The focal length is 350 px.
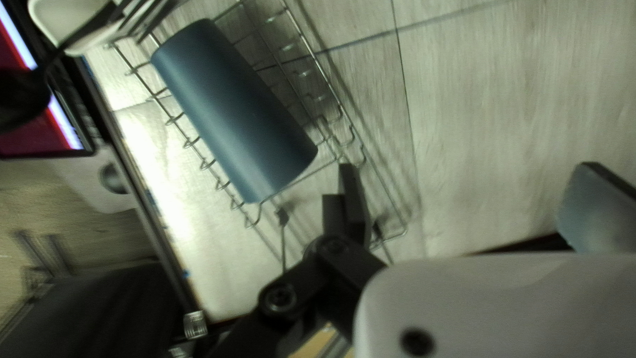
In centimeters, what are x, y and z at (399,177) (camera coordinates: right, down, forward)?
(10.4, 0.0, 43.7)

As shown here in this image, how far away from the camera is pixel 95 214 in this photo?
1399 mm

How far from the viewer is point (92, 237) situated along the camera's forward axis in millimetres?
1434

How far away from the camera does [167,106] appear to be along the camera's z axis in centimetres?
37.8

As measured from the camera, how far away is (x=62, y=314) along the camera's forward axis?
1.245m

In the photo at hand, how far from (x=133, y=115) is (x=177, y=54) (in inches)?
5.11

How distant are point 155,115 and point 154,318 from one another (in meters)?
0.993

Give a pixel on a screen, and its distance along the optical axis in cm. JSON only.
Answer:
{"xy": [27, 136], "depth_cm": 40.9}

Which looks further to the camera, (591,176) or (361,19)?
(361,19)

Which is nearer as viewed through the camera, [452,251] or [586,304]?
[586,304]

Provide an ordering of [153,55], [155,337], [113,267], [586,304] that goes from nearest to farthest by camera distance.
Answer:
1. [586,304]
2. [153,55]
3. [155,337]
4. [113,267]

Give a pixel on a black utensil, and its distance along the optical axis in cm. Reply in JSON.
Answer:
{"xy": [23, 99], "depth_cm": 22.4}

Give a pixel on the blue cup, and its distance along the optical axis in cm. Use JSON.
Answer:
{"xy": [232, 113], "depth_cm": 29.6}

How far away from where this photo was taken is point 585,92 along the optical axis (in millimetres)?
414

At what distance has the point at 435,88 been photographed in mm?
397

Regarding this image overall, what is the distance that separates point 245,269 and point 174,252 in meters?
0.091

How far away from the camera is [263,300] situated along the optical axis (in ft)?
0.327

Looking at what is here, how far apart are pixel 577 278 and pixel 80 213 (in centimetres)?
162.9

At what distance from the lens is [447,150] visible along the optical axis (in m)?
0.429

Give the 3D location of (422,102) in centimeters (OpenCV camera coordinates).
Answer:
(12.1, -8.4, 40.2)

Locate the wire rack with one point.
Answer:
[318,64]
